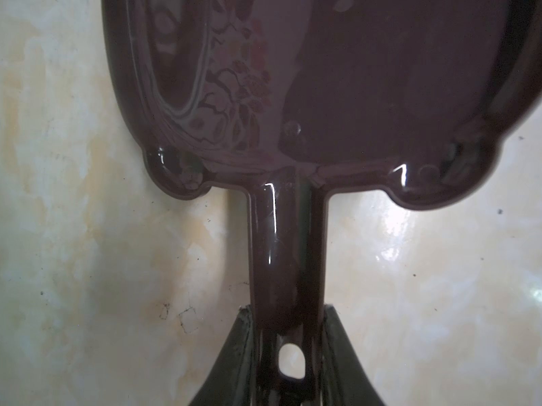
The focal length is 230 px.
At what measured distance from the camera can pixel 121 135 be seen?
0.408 feet

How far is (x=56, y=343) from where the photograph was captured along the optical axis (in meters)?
0.147

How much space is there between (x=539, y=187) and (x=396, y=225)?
0.070 m

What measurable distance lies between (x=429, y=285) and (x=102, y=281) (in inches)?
7.18

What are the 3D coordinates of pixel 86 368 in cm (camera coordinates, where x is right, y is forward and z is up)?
(-11.2, 14.8, -9.4)

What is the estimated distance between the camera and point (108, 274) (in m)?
0.137

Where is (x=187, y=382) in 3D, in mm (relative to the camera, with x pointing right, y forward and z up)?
(-49, 142, -100)

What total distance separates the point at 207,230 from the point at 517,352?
178 millimetres

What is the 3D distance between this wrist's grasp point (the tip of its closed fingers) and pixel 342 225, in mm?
55

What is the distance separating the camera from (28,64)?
0.124 meters

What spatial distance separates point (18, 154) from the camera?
0.434 ft

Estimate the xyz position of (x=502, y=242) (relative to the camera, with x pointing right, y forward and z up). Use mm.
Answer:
(118, 111, -19)

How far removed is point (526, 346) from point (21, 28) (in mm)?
309

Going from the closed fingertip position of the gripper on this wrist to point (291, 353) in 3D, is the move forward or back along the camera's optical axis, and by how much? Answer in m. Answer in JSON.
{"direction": "back", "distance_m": 0.024}

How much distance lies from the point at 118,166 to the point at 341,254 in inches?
5.06

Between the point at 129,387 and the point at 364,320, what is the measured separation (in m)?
0.146

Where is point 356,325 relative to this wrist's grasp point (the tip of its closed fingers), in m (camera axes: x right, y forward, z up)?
(0.043, 0.030, -0.015)

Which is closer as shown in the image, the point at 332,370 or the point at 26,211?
the point at 332,370

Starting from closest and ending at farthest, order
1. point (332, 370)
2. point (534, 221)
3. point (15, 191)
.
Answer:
1. point (332, 370)
2. point (534, 221)
3. point (15, 191)

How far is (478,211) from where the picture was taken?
0.360ft

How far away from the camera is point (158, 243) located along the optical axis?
0.429 feet

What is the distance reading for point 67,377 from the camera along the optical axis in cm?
15.0

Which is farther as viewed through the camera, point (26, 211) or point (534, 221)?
point (26, 211)

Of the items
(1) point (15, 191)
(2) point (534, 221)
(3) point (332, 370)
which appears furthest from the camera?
(1) point (15, 191)

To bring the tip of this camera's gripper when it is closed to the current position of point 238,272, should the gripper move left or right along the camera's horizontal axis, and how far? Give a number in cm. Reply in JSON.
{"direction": "left", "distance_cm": 2.1}

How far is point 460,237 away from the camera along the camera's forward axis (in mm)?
113
